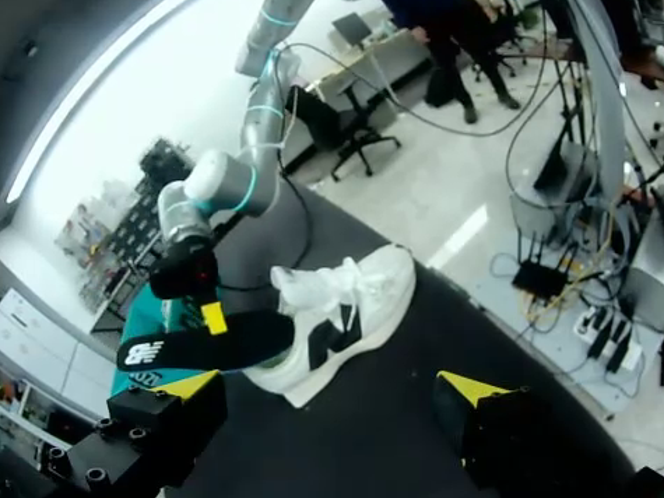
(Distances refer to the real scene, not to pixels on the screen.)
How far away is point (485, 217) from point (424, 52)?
10.640ft

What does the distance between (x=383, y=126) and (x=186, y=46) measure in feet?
7.647

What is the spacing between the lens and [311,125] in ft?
6.764

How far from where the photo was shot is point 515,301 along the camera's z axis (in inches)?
36.36

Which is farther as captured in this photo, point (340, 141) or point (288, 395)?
point (340, 141)

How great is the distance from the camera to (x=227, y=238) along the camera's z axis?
1.045 m

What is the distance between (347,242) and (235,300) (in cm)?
32.9

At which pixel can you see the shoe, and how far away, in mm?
[364, 314], 380 mm

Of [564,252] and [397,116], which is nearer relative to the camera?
[564,252]

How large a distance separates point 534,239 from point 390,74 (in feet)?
10.639

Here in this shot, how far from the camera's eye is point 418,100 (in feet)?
9.476

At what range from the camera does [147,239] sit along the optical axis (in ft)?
8.595

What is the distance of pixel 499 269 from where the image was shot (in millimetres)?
1059

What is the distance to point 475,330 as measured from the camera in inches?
12.75

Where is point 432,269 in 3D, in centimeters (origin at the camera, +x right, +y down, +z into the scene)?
(49.6, 9.7, 139.5)

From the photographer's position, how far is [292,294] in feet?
1.130

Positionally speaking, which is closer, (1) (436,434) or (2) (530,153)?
(1) (436,434)

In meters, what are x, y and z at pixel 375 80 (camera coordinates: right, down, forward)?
(0.516, -2.024, 3.106)
